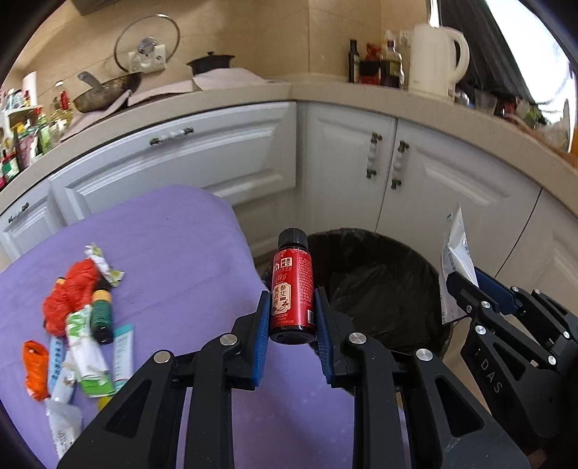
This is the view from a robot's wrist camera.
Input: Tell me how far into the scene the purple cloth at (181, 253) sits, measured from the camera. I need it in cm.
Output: 22.0 cm
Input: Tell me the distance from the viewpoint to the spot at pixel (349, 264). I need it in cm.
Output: 39.1 cm
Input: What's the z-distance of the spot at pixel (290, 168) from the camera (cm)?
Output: 74.1 cm
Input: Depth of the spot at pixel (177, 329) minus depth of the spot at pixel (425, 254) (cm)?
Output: -31.2 cm
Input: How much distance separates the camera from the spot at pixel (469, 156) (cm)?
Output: 28.4 cm
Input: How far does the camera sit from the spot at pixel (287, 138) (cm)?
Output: 66.4 cm
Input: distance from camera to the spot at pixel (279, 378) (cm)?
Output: 12.5 cm
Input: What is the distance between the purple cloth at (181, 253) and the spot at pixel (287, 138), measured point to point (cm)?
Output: 57.4 cm
